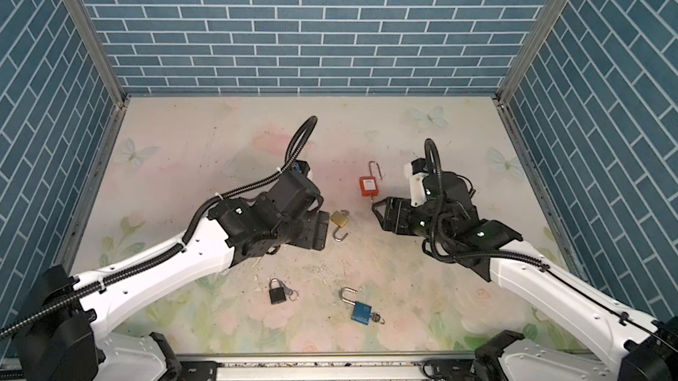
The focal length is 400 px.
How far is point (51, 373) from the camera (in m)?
0.395
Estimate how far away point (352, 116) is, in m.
1.198
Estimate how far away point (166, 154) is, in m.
1.095
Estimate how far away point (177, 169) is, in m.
1.071
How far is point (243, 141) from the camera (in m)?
1.127
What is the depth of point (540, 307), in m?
0.529
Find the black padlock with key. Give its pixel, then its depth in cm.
(278, 292), 85.5 cm
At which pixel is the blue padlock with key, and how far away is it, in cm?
(363, 313), 82.9 cm
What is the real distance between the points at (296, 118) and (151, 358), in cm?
72.1
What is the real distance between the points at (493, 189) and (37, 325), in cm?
99.0
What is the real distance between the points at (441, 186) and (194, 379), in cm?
57.3
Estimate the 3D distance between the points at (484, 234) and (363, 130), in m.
0.574
